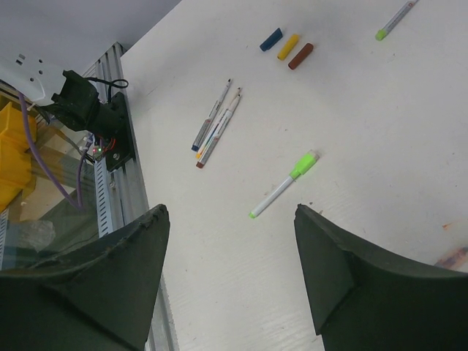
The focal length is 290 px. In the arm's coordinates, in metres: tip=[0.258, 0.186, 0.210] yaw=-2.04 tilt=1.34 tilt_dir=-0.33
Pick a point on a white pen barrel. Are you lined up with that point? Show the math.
White pen barrel: at (288, 180)
Going straight down, the gripper lands at: (324, 259)
Offset right in the picture ≈ -0.030 m
Offset up in the picture ≈ 0.096 m
Picture right, in the arm's axes = (cos(yaw), sin(yaw)) = (cos(-2.04), sin(-2.04)) = (-0.452, -0.892)
Picture up, in the arm's axes = (-sin(yaw), cos(yaw)) = (0.892, -0.452)
Move = offset right × picture right + offset up × picture up = -0.030 × (-0.452, -0.892) + 0.096 × (0.892, -0.452) = (0.099, -0.017) m
Target = tip + move = (0.258, 0.186) + (0.099, -0.017) = (0.357, 0.169) m
Length of the move = √(0.099² + (-0.017)²) = 0.100 m
Lined up (within 0.02 m)? 0.100 ≥ 0.02, so no
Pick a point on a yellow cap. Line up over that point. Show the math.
Yellow cap: at (293, 40)
Going straight down, the gripper lands at: (324, 259)
Offset right in the picture ≈ -0.003 m
Offset up in the picture ≈ 0.318 m
Picture right, in the arm's axes = (cos(yaw), sin(yaw)) = (cos(-2.04), sin(-2.04)) = (-0.452, -0.892)
Picture up, in the arm's axes = (-sin(yaw), cos(yaw)) = (0.892, -0.452)
Move = offset right × picture right + offset up × picture up = -0.003 × (-0.452, -0.892) + 0.318 × (0.892, -0.452) = (0.285, -0.141) m
Target = tip + move = (0.258, 0.186) + (0.285, -0.141) = (0.543, 0.045) m
Length of the move = √(0.285² + (-0.141)²) = 0.318 m
Lined up before the move (within 0.02 m)? 0.318 ≥ 0.02, so no
